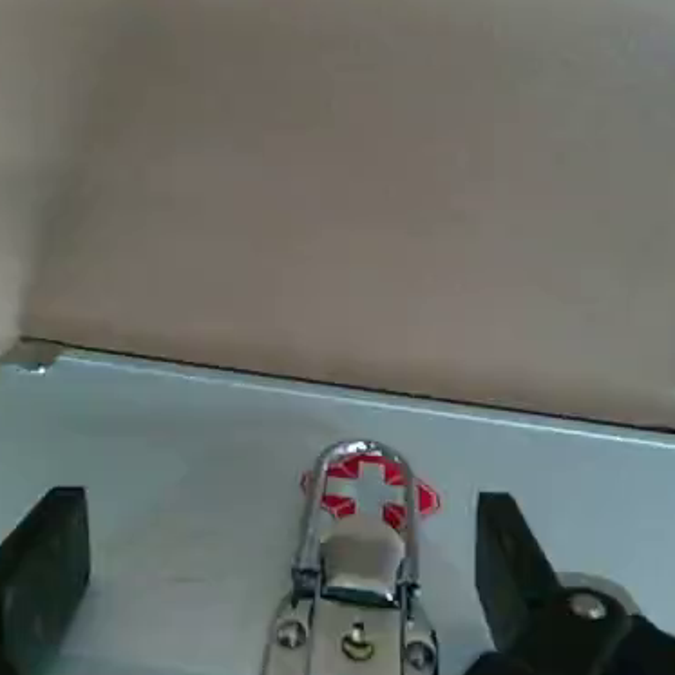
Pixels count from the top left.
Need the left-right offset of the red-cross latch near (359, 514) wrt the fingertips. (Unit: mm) right: 16 millimetres
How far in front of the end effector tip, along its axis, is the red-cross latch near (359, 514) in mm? 8 millimetres
